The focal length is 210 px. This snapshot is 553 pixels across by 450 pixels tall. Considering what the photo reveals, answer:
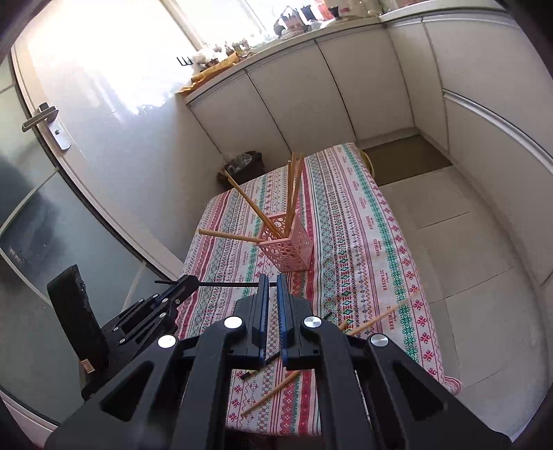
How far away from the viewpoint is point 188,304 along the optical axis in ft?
1.63

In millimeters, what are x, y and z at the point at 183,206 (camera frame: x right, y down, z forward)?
(-382, -95, 853)

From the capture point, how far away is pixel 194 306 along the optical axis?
0.49 m

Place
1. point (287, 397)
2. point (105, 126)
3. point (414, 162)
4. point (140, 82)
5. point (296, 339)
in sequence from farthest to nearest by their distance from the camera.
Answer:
point (414, 162) > point (140, 82) > point (105, 126) > point (287, 397) > point (296, 339)

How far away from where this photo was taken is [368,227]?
1.333ft

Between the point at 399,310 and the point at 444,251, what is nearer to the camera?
the point at 399,310

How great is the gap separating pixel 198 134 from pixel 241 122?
0.25 meters

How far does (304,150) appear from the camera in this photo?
1.19 m

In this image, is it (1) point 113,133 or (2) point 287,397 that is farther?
(1) point 113,133

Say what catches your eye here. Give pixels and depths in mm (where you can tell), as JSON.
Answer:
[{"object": "pink perforated holder", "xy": [289, 245], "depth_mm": 371}, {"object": "thin black chopstick", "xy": [228, 285]}, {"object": "table", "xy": [363, 242], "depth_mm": 385}, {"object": "glass door", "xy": [52, 207]}]

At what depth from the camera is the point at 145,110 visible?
2.366 feet

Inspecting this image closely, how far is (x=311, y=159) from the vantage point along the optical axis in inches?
27.60

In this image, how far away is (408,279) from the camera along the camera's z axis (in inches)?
11.46

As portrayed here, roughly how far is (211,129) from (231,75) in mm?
354

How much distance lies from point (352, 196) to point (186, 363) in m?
0.50

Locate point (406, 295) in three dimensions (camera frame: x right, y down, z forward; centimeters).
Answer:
(21.0, 10.4, 27.6)

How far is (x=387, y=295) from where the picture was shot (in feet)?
0.96

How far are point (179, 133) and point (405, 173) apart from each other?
3.724 feet
